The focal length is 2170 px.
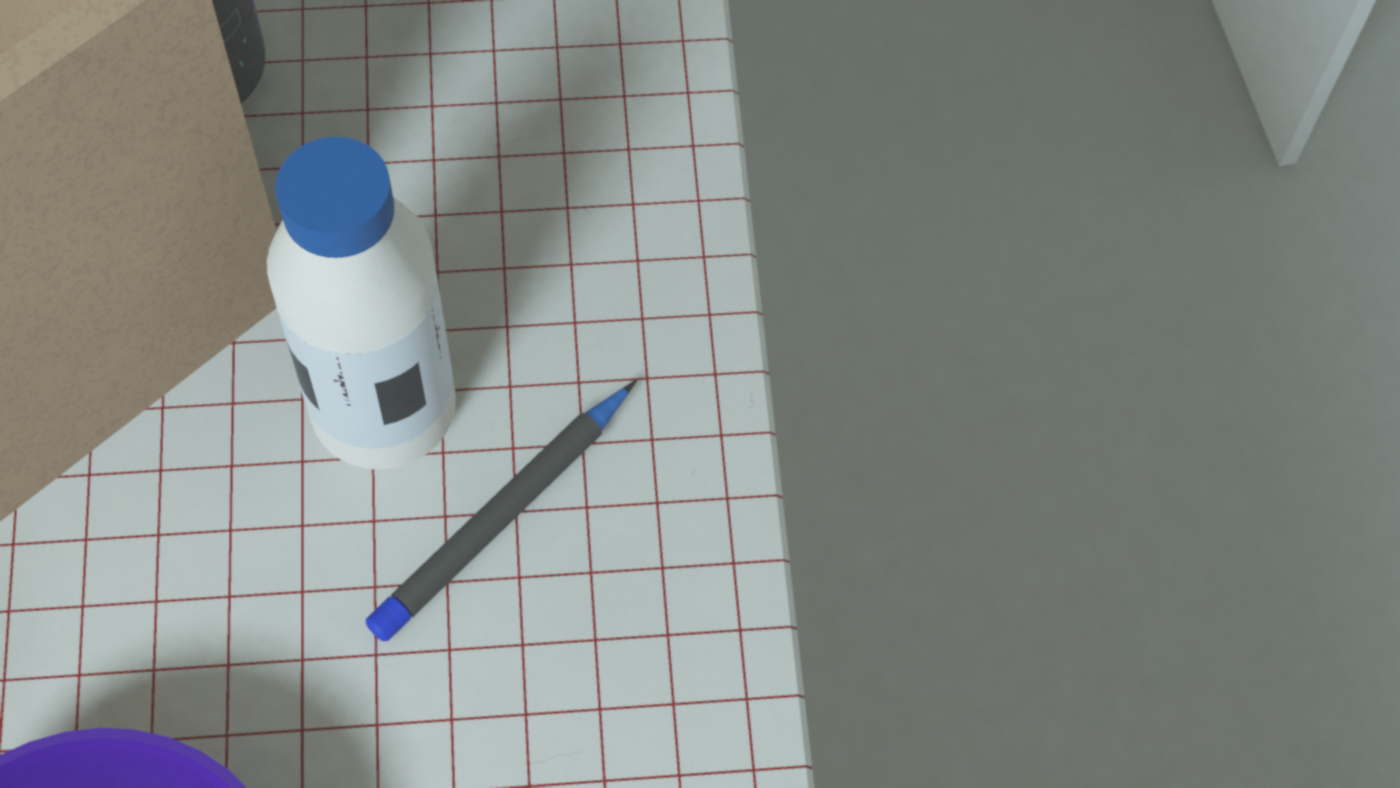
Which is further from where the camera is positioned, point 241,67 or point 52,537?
point 241,67

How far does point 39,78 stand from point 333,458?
0.585ft

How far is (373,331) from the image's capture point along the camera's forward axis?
0.60m

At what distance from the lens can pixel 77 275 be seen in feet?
1.98

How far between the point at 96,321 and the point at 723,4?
25.4cm

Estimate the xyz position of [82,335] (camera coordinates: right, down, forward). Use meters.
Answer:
(-0.179, -0.017, 0.627)

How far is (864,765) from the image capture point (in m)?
1.50

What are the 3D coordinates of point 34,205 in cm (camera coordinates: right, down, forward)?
(-17.4, -4.9, 56.8)

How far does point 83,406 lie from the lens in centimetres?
65.3

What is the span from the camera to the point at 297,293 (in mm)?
592

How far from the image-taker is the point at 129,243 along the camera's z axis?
0.61 m

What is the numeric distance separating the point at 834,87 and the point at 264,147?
3.521 feet

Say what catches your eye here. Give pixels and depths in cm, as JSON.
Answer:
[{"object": "bottle", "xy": [360, 307], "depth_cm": 59.1}]

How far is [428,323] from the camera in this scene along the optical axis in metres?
0.62

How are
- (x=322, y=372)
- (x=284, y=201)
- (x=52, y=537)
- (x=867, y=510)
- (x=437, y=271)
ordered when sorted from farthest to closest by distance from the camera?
1. (x=867, y=510)
2. (x=437, y=271)
3. (x=52, y=537)
4. (x=322, y=372)
5. (x=284, y=201)

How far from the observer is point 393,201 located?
0.58 meters

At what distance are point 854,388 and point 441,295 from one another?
0.95 m

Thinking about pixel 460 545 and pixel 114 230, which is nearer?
pixel 114 230
